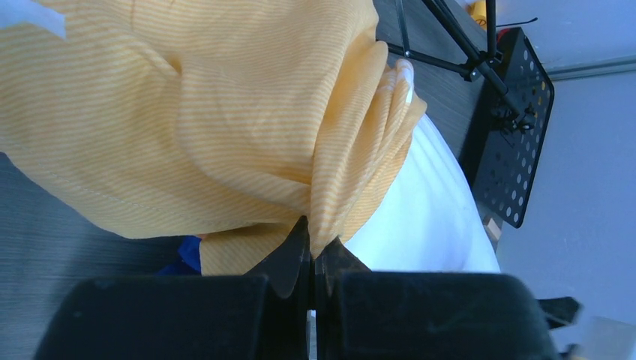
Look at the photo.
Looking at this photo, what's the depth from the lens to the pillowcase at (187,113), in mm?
About 139 millimetres
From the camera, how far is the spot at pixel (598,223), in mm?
About 720 millimetres
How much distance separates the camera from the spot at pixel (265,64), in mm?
About 160 millimetres
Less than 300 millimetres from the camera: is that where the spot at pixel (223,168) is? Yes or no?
Yes
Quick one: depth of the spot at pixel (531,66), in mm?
About 761 millimetres
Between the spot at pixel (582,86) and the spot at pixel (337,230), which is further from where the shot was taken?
The spot at pixel (582,86)
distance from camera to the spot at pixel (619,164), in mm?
About 716 millimetres
